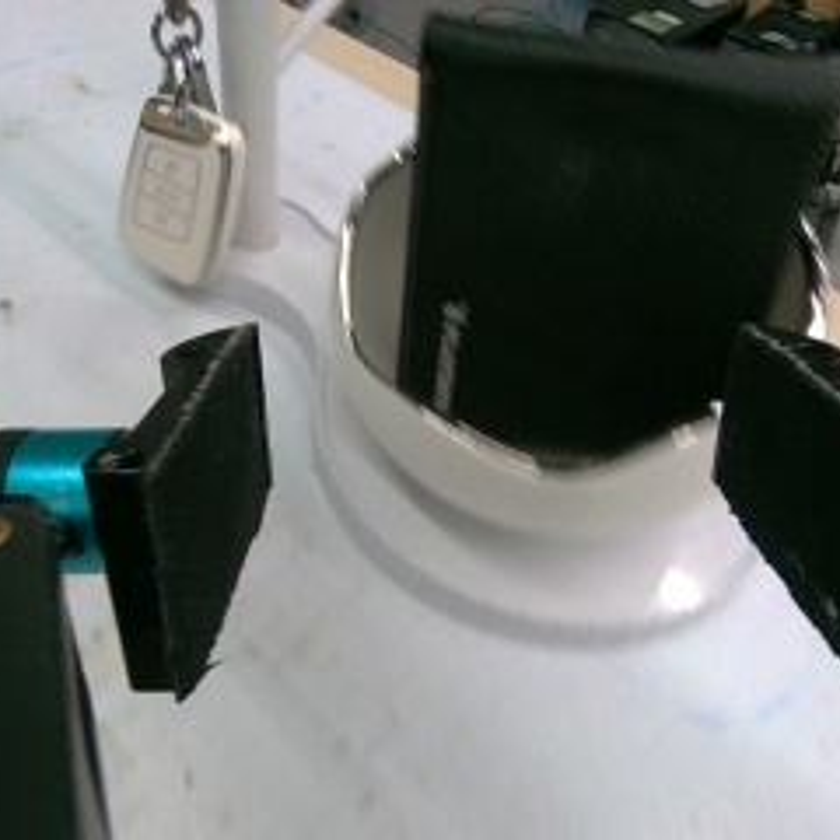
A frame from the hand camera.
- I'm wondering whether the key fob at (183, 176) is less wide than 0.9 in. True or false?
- False
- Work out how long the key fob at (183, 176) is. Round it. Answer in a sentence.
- The real-world length of the key fob at (183, 176) comes to approximately 6 cm.
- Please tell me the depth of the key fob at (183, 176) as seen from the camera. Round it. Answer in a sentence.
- From the lens, the key fob at (183, 176) is about 26 cm away.
